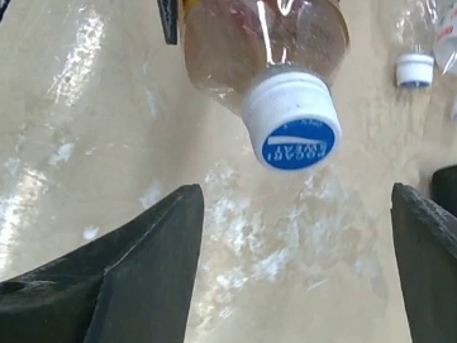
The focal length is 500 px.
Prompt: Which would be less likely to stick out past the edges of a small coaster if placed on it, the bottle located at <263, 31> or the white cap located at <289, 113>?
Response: The white cap

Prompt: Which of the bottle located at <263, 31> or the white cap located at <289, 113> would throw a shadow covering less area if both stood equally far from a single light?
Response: The white cap

